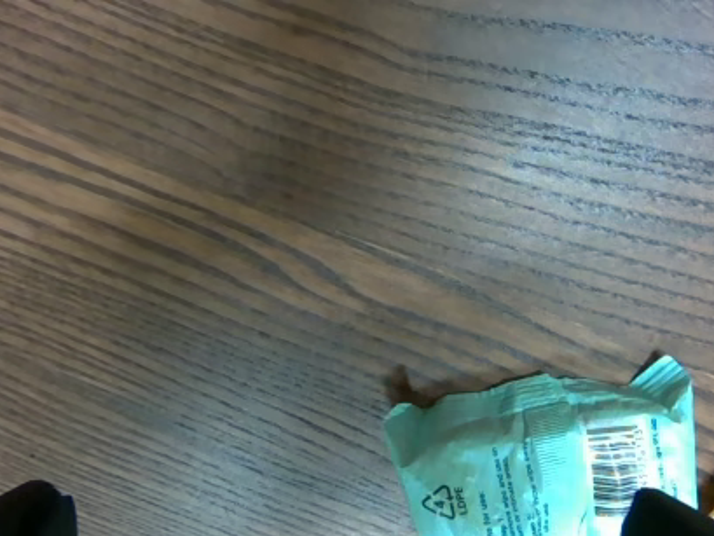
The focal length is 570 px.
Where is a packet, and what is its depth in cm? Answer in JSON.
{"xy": [528, 460], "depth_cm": 15.1}
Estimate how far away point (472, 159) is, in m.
0.15
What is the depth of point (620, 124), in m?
0.14
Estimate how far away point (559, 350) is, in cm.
16.1
